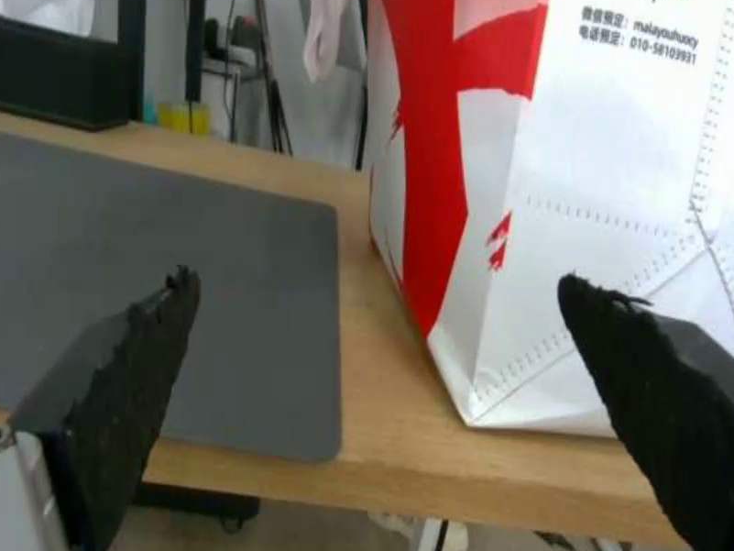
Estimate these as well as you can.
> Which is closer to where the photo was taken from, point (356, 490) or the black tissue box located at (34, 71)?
Point (356, 490)
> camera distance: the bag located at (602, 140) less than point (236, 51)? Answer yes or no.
Yes
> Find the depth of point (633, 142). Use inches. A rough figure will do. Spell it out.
Nine inches
